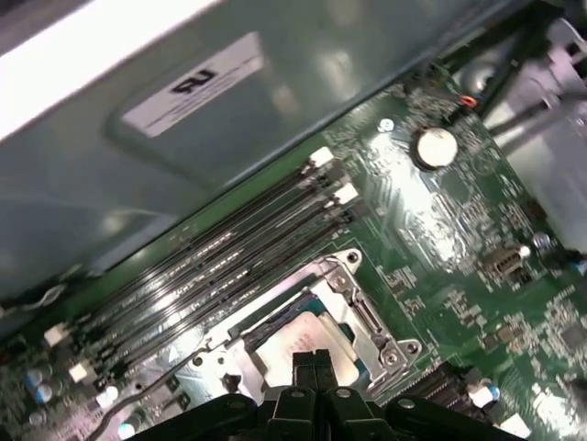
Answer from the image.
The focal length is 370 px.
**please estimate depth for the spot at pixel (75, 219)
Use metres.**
0.104 m.

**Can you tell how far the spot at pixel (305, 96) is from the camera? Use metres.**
0.127 m.

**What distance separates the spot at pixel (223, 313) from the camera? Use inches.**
7.2 in.

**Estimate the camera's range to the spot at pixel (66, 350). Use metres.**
0.164 m.

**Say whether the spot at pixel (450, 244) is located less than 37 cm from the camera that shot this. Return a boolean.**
True

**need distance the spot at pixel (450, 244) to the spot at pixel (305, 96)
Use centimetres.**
11.2 cm.

